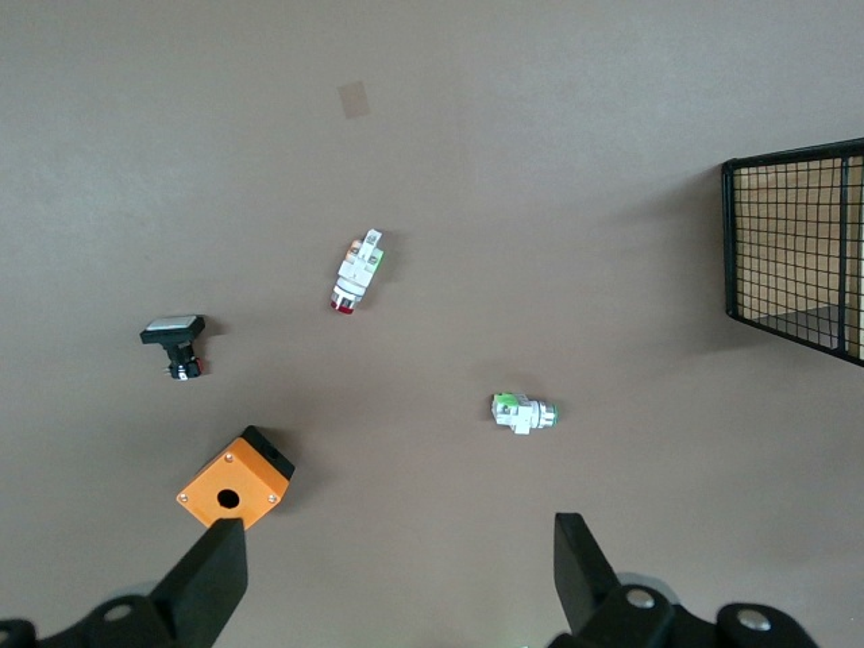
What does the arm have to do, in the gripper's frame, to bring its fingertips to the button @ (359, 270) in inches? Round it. Left: 2 inches, up: 3 inches, forward: 13 inches.
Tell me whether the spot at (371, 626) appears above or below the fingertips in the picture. Below.
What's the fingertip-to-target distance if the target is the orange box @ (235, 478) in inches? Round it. 15 inches.
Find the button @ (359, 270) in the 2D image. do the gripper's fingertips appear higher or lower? Lower.
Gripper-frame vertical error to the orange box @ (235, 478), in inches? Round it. Down: 4 inches.
